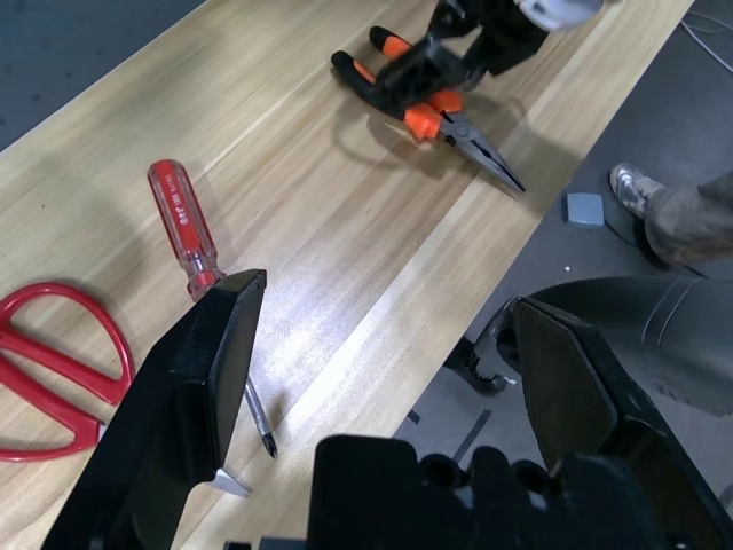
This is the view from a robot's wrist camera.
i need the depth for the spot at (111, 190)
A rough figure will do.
288 mm.

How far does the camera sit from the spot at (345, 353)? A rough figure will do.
258 mm.

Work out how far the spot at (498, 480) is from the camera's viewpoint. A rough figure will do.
60 mm.

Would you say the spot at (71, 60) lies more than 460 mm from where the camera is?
No.

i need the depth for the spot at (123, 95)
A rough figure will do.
309 mm.

